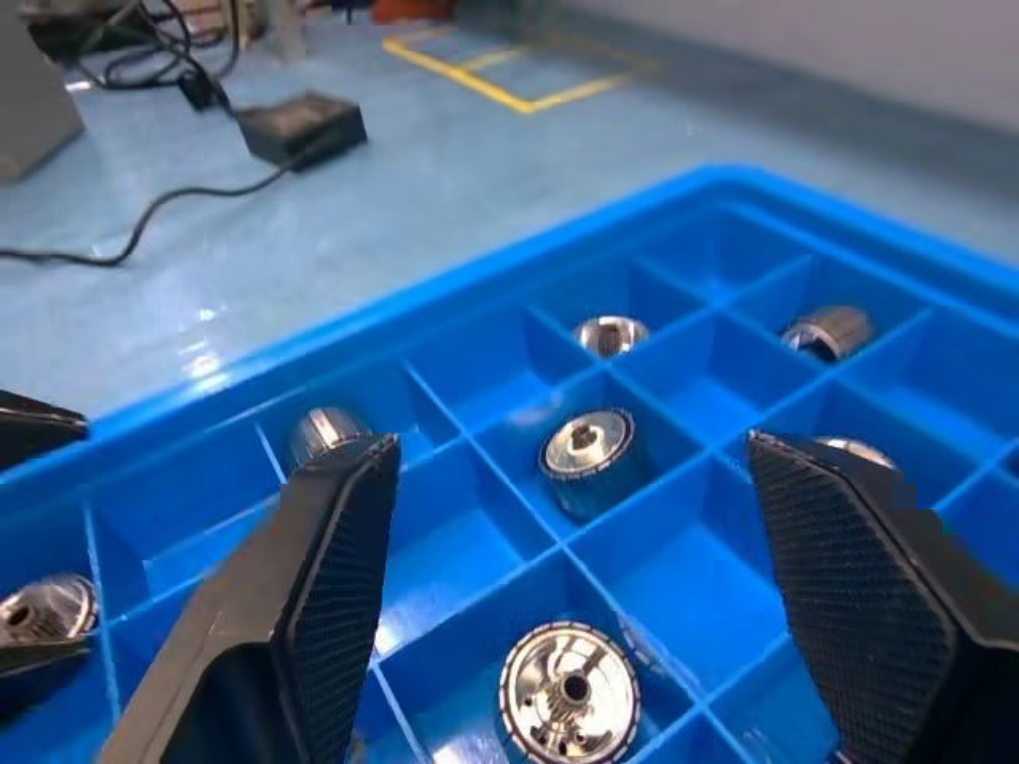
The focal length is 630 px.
- in this photo, which way does the blue tray located at (688, 255) have to slide to end up at the black adapter located at (295, 134): right or left?
- left
- Estimate the width of the black adapter located at (295, 134): is it below 20cm? Return a boolean.
- true
- would the blue tray located at (688, 255) travel farther from the camera or closer to it on its way to the black adapter located at (295, 134)?
- farther
- The blue tray located at (688, 255) won't move. To reach it, does the black adapter located at (295, 134) go up or down in the image?
- down
